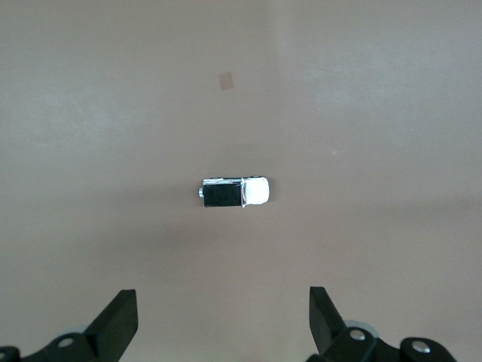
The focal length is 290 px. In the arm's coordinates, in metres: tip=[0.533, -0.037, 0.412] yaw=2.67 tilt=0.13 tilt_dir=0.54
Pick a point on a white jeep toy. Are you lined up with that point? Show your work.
White jeep toy: at (236, 192)
Going straight down, the gripper lands at: (252, 173)
Gap right in the picture ≈ -0.029 m
Gap up in the picture ≈ -0.028 m
Picture right, in the arm's axes = (cos(yaw), sin(yaw)) = (cos(2.67), sin(2.67)) = (-0.891, 0.454)
Picture up, in the arm's axes = (-sin(yaw), cos(yaw)) = (-0.454, -0.891)
Move = gap right * picture right + gap up * picture up = -0.029 * (-0.891, 0.454) + (-0.028) * (-0.454, -0.891) = (0.039, 0.012) m
Goal = tip + move = (0.533, -0.037) + (0.039, 0.012) = (0.572, -0.025) m
Length of the move = sqrt(0.039^2 + 0.012^2) = 0.041 m
Lined up (within 0.02 m)? 0.041 >= 0.02, so no
